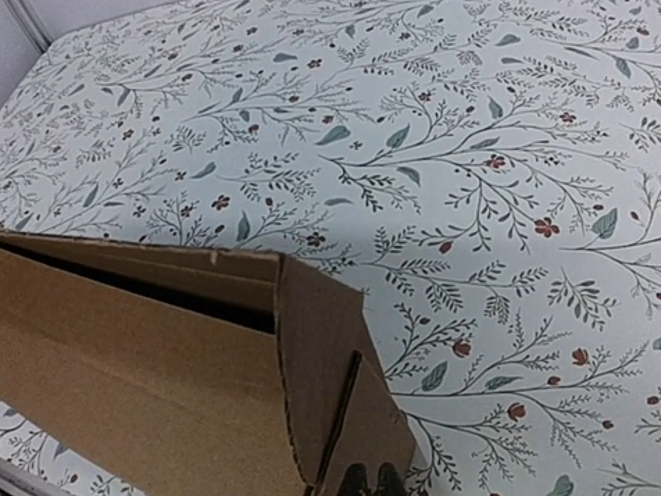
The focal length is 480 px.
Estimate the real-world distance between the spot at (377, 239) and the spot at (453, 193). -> Approx. 0.072 meters.
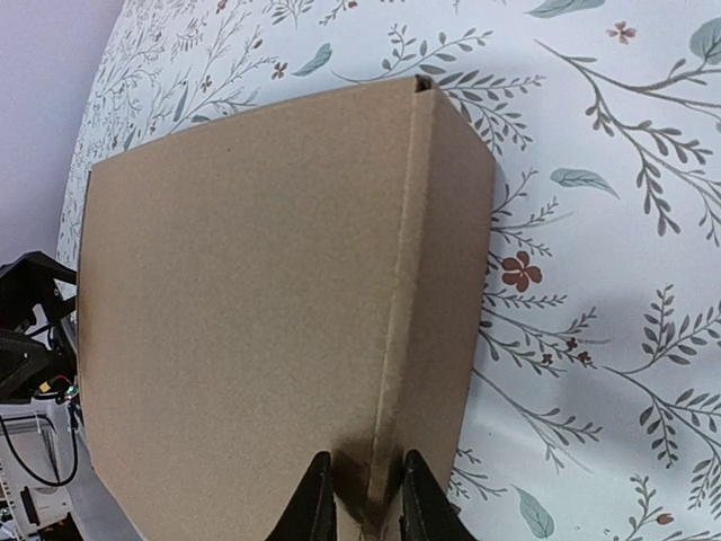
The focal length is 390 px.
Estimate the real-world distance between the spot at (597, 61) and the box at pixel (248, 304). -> Approx. 0.150 meters.
